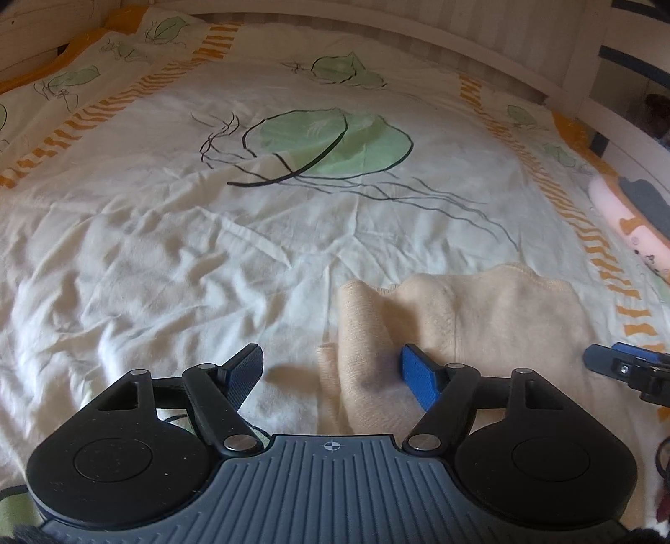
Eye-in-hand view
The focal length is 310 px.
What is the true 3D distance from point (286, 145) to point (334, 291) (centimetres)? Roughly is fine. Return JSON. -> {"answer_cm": 26}
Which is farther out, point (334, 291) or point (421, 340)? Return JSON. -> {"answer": "point (334, 291)"}
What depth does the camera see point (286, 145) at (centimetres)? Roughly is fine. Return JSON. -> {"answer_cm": 37}
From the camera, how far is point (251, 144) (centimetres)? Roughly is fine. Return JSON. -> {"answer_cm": 36}
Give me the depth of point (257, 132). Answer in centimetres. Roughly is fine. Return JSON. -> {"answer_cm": 39}
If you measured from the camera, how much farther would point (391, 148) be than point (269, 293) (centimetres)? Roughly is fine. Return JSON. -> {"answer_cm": 19}
